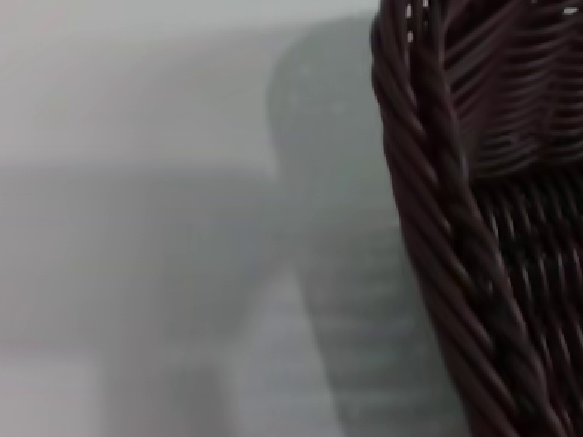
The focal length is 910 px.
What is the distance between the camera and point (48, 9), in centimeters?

36.8 cm

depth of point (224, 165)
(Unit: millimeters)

356 mm

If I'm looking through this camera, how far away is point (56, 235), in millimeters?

334 mm

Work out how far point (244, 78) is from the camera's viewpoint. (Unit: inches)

14.6 in

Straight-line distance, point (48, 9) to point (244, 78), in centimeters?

8.1 cm

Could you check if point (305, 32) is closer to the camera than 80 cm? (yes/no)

Yes

